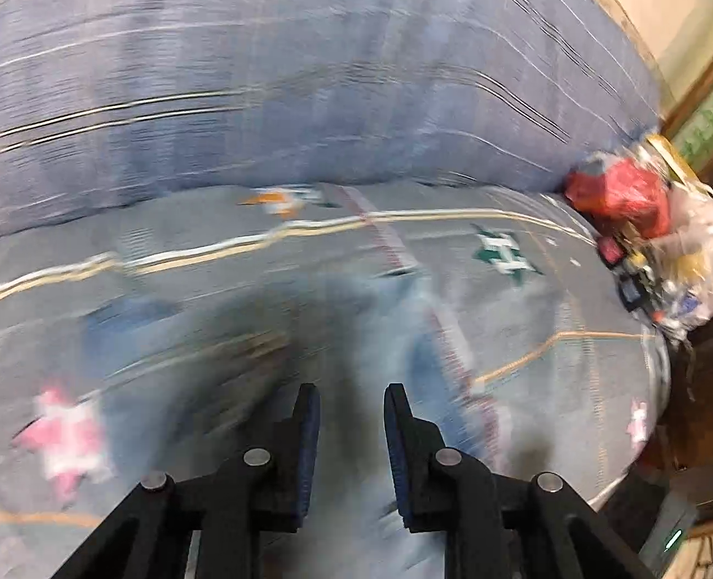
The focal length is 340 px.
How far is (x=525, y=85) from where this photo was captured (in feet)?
1.32

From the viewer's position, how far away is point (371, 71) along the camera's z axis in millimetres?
311

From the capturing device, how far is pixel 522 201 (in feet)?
1.68

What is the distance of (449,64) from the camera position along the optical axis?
1.107 ft

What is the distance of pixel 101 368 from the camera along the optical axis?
0.19m

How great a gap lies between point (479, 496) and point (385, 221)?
12.77 inches

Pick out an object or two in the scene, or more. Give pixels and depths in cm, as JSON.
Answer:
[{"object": "large blue plaid pillow", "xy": [269, 66], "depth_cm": 26.4}]

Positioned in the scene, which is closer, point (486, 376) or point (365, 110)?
point (486, 376)

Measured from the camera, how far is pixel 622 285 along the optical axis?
0.46 m

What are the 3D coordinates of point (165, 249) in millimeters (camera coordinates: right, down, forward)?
(-167, -36, 261)

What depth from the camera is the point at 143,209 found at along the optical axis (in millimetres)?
287

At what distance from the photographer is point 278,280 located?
27.5 cm

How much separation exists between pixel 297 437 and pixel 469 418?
0.20 metres

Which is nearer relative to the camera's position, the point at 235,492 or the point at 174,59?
the point at 235,492

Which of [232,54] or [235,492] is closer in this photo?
[235,492]

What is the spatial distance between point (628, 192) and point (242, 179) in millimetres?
696

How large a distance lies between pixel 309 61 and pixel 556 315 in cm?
38.6

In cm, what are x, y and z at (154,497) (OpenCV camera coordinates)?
(-4.6, 4.7, 5.6)
